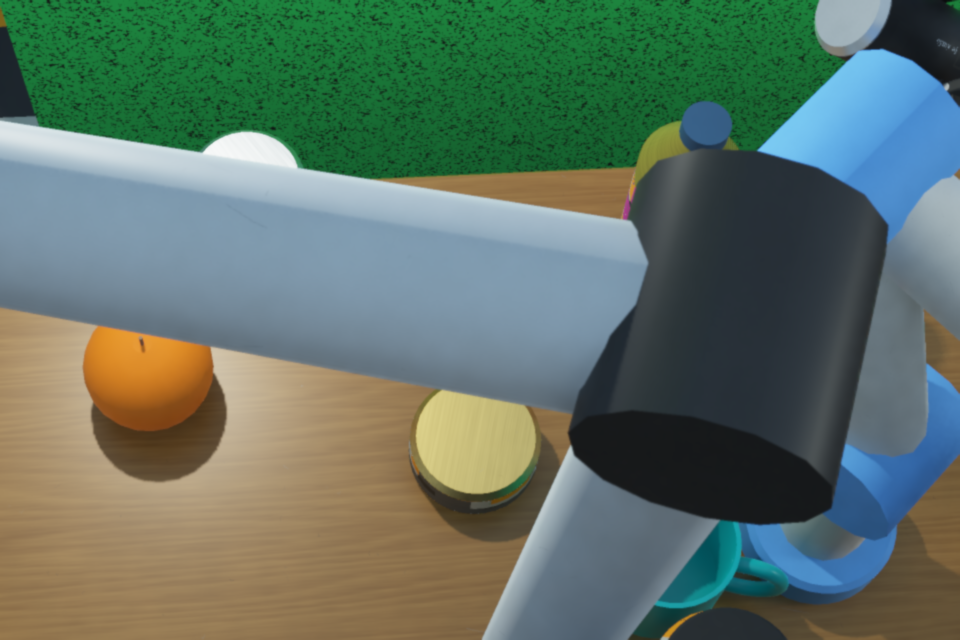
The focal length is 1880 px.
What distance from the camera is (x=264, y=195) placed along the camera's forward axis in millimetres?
528

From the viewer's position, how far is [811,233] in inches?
19.35

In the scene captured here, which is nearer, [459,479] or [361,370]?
[361,370]

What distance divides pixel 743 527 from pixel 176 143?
969 mm

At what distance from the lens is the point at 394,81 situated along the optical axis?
190.0cm

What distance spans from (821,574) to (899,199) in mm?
394

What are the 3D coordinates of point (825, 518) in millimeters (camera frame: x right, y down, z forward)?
(207, 119, 1125)

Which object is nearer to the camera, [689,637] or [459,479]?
[689,637]

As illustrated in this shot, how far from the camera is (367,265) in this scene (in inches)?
20.22

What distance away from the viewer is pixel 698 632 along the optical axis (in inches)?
42.13

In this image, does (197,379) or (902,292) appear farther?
(197,379)

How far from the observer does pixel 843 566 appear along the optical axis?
118.8cm

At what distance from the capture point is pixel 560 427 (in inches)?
49.26

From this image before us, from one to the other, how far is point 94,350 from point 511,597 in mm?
496

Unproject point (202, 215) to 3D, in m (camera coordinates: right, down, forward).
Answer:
(-0.078, -0.029, 0.528)

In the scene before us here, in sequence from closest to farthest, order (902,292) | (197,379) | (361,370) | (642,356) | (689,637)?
(642,356) < (361,370) < (902,292) < (689,637) < (197,379)

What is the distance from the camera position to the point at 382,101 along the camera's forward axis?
6.350 feet

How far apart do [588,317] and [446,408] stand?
721 mm

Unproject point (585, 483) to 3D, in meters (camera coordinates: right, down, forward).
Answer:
(0.034, 0.052, 0.599)

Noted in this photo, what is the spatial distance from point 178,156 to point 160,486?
701 mm

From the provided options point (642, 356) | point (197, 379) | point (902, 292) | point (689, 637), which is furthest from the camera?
point (197, 379)

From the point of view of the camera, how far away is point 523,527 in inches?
48.13

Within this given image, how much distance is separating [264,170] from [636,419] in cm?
13.6
